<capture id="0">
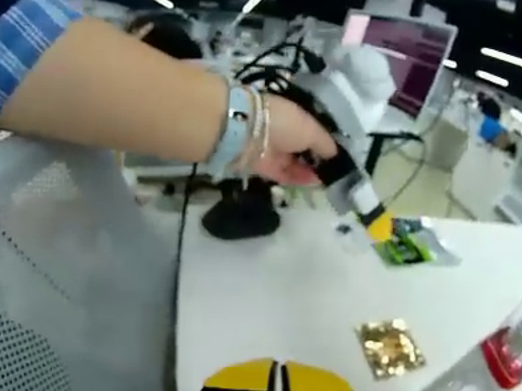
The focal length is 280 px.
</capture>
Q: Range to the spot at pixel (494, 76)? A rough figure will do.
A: 2.94 meters from the camera.
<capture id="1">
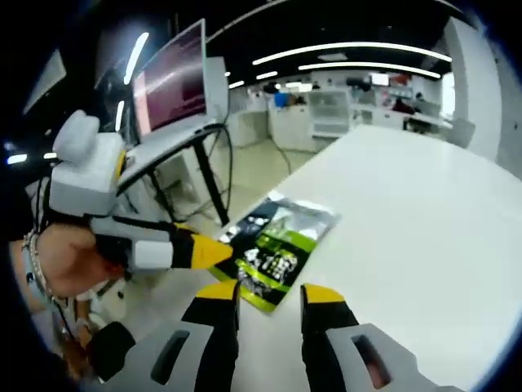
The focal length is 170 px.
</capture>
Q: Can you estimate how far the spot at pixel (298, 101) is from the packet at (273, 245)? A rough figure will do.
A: Around 2.66 meters.
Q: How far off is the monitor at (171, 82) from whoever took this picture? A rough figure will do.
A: It's 0.27 meters away.
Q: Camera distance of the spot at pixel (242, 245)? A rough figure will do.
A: Roughly 0.20 meters from the viewpoint.
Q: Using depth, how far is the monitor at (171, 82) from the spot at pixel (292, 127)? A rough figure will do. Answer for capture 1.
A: It's about 2.37 meters.
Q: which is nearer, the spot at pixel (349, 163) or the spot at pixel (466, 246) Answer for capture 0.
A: Pretty sure it's the spot at pixel (349, 163).
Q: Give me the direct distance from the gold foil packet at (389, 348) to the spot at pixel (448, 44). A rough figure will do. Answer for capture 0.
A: Straight line: 0.54 meters.
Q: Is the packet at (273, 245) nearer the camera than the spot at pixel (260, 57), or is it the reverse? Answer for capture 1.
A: It's the packet at (273, 245).
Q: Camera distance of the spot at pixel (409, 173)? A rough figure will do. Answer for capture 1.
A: 0.28 meters from the camera.
